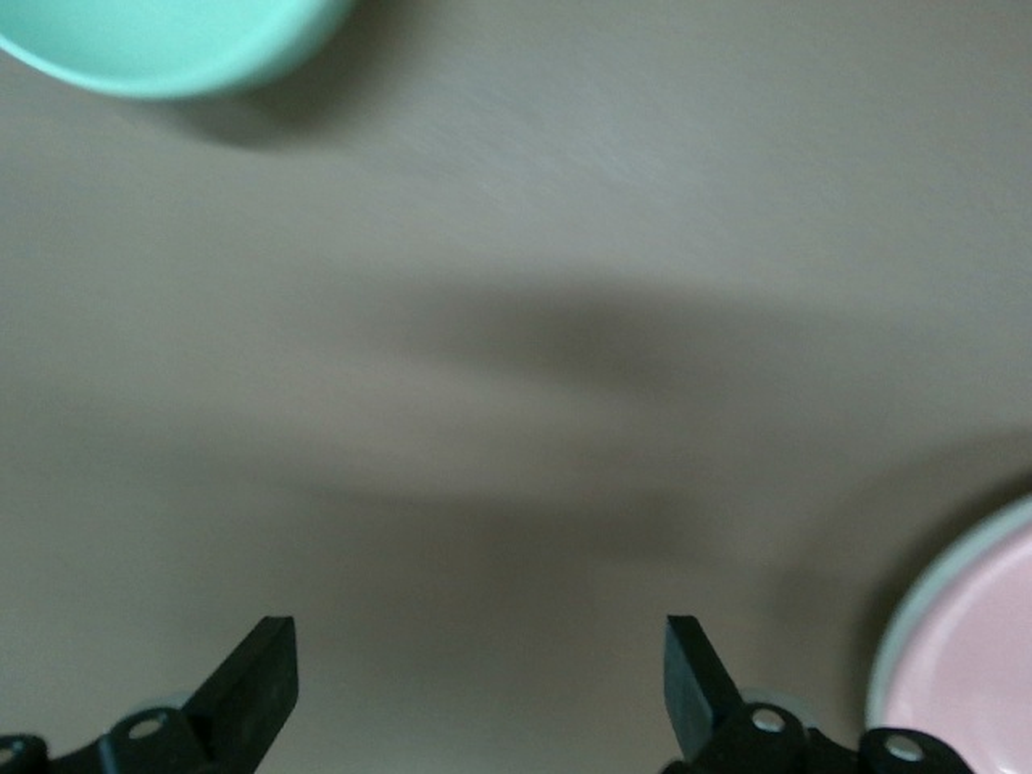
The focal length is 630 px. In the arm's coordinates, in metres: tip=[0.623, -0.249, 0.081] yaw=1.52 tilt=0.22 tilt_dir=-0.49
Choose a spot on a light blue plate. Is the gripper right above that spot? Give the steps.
Light blue plate: pixel (145, 49)
Where the gripper would land: (515, 485)
Error right in the picture ≈ -0.115 m
Error up in the picture ≈ 0.159 m
Picture right, in the arm's axes = (cos(yaw), sin(yaw)) = (cos(1.52), sin(1.52)) = (0.051, 0.999)
Picture up, in the arm's axes = (-sin(yaw), cos(yaw)) = (-0.999, 0.051)
Move = error right × picture right + error up × picture up = -0.115 × (0.051, 0.999) + 0.159 × (-0.999, 0.051) = (-0.165, -0.107) m
Goal = tip + move = (0.623, -0.249) + (-0.165, -0.107) = (0.458, -0.356) m
Distance to move = √((-0.165)² + (-0.107)²) = 0.197 m
Lined up (within 0.02 m)? 0.197 ≥ 0.02, so no
